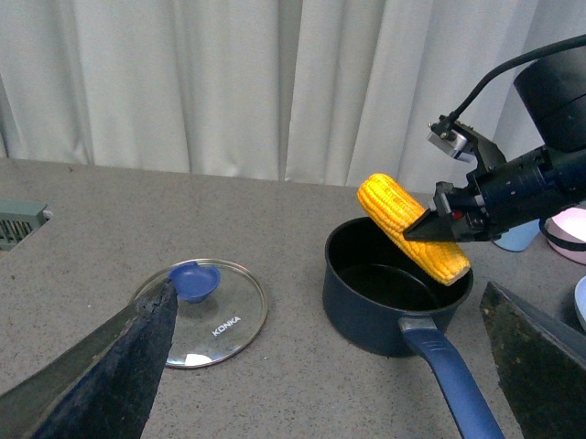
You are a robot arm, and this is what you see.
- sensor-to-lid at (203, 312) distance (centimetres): 44.7
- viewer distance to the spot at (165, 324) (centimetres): 9.0
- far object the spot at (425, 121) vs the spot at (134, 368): spot at (425, 121)
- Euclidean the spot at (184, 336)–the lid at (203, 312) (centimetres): 4.0
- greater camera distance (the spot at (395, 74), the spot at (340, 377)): spot at (395, 74)
